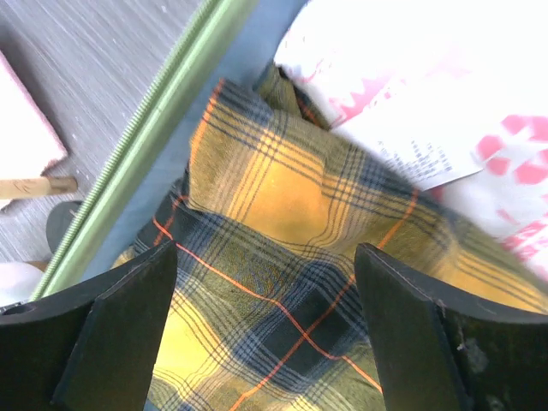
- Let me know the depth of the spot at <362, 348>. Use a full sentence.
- The distance between the lens and the spot at <362, 348> is 16.8 centimeters.
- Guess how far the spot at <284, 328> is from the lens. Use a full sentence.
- Measured from the camera, the spot at <284, 328> is 18.1 centimeters away.
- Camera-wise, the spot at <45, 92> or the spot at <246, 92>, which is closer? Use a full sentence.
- Looking at the spot at <45, 92> and the spot at <246, 92>, the camera sits closer to the spot at <246, 92>.
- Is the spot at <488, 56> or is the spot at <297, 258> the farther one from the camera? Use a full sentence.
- Of the spot at <488, 56> and the spot at <297, 258>, the one with the larger depth is the spot at <297, 258>.
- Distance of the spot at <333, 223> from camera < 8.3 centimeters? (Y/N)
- N
